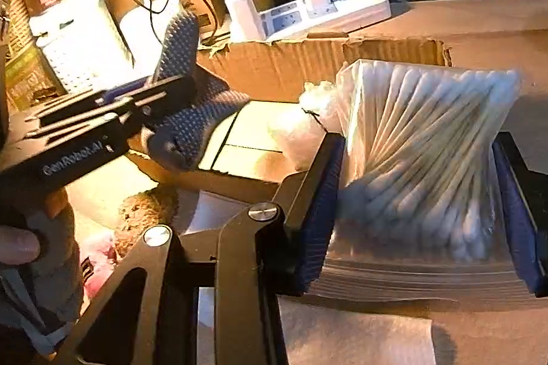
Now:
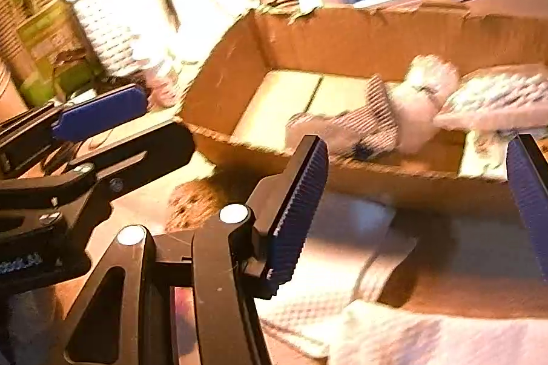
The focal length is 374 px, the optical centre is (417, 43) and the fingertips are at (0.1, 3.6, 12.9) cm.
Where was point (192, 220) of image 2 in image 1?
[133, 225]
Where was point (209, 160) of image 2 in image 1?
[148, 176]
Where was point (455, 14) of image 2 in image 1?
[336, 41]
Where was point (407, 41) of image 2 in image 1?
[304, 68]
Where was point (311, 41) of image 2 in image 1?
[230, 72]
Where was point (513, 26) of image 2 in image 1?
[389, 49]
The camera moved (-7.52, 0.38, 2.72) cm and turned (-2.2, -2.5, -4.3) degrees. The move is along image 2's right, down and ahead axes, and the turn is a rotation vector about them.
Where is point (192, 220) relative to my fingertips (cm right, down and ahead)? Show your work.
Match in image 1: (133, 225)
Lens distortion: too large to triangulate
Estimated depth ≈ 18.1 cm
Right of the camera ≈ -13.9 cm
Down from the camera ≈ 10.9 cm
From the fingertips = (right, down, depth) - fingertips = (-13.9, 10.9, 18.1) - (0.1, 3.6, 12.9) = (-14.0, 7.3, 5.2) cm
If I closed now, would that point be between the fingertips? no
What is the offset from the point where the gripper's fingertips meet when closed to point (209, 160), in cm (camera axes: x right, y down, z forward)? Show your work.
Match in image 1: (148, 176)
Lens distortion: too large to triangulate
Estimated depth ≈ 23.5 cm
Right of the camera ≈ -15.3 cm
Down from the camera ≈ 8.6 cm
From the fingertips = (right, down, depth) - fingertips = (-15.3, 8.6, 23.5) - (0.1, 3.6, 12.9) = (-15.4, 5.0, 10.6) cm
If I closed now, would that point be between the fingertips? no
